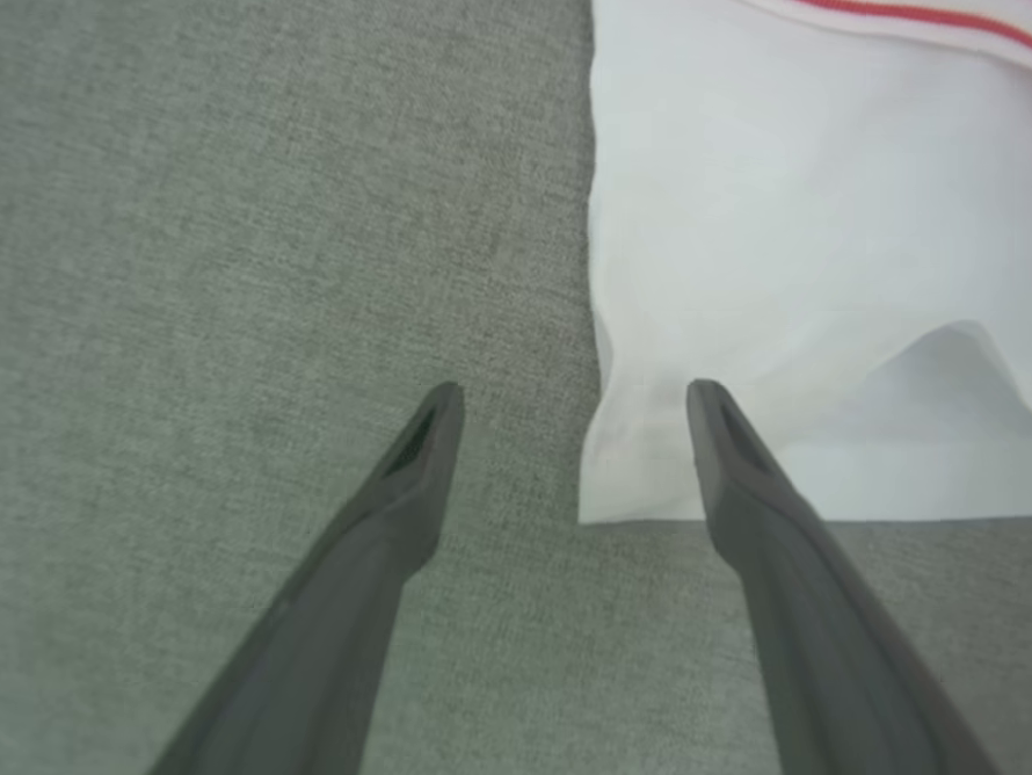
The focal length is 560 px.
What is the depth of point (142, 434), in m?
0.106
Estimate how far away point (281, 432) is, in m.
0.109
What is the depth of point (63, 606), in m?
0.104
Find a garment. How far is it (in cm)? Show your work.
Position in the image: (907, 243)
Edge pixels: (907, 41), (907, 519)
Apparent size = 519 - 41 = 478 px
Actual size ≈ 10.8 cm
Depth = focal length · actual size / apparent size = 560 · 10.8 / 478 = 12.7 cm
